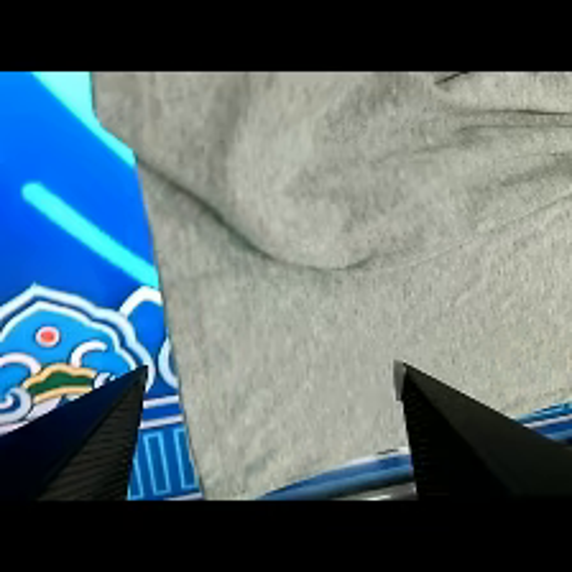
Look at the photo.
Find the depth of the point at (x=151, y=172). approx. 28.7 centimeters
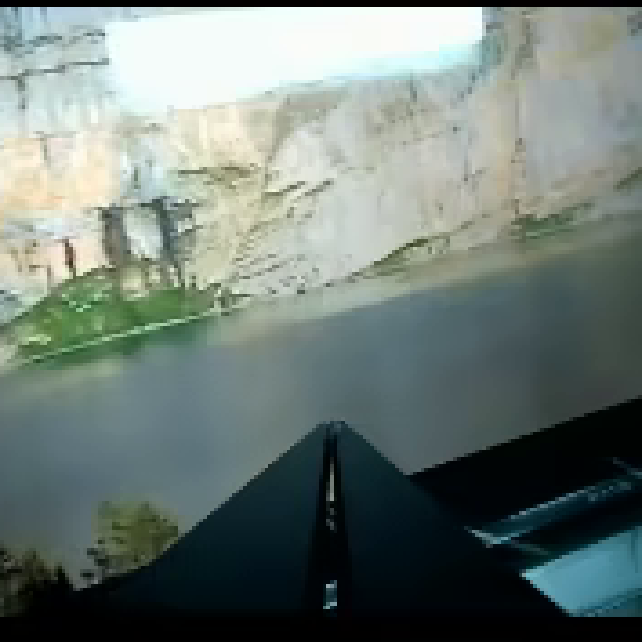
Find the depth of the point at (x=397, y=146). approx. 41.4 centimeters
